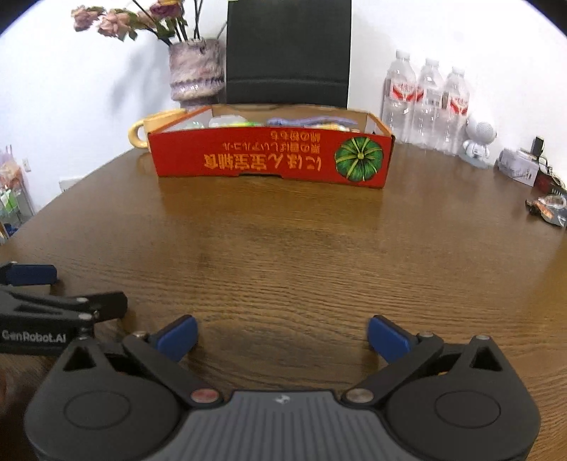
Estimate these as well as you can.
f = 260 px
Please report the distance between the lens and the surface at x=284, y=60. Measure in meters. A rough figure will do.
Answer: 0.41m
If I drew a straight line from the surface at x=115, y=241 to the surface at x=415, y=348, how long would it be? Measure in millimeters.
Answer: 265mm
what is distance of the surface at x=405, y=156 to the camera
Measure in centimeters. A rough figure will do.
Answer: 44cm
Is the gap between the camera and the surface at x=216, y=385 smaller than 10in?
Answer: Yes
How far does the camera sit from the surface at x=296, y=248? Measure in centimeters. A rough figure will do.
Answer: 22cm
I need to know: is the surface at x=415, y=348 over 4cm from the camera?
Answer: Yes
